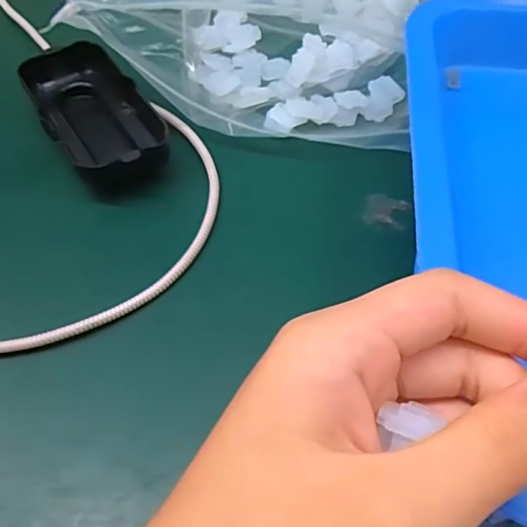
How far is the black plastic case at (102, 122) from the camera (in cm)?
30.6
